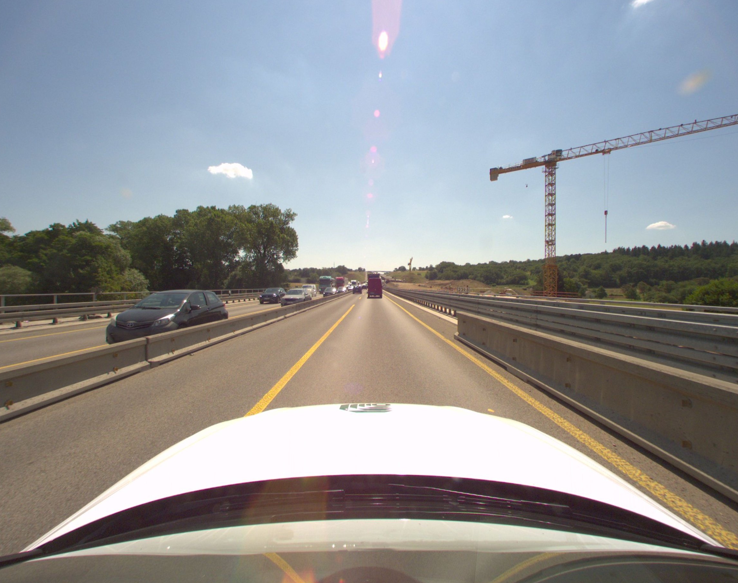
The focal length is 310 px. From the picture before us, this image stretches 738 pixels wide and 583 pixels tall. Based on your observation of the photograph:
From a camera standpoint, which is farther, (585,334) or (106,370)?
(585,334)

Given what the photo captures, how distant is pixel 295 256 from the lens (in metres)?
77.0

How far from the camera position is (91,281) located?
52720mm

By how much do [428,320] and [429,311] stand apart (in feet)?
12.9

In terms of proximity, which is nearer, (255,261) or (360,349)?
(360,349)

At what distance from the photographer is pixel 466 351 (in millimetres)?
7412

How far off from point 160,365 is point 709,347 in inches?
334

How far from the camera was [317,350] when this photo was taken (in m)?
7.60

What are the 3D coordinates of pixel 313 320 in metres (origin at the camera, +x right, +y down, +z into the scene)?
(-2.62, 1.34, 14.73)

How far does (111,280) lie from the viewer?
198 ft

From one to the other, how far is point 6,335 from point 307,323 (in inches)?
397

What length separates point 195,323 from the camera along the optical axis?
29.0 ft

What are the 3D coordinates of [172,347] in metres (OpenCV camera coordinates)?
(-4.28, 1.20, 6.70)

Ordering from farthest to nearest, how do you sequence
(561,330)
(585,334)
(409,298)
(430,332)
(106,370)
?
1. (409,298)
2. (430,332)
3. (561,330)
4. (585,334)
5. (106,370)

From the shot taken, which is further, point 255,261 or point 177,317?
point 255,261

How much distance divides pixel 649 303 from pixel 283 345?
25.7 ft

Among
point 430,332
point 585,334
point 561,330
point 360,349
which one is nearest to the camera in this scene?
point 585,334

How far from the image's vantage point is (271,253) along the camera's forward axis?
254 feet

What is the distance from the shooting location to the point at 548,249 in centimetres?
7853

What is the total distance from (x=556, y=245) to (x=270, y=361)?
86718 millimetres

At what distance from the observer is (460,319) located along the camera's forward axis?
9075mm

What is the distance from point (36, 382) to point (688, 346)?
320 inches

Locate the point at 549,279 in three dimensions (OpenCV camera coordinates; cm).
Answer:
(4431, -303, 7795)
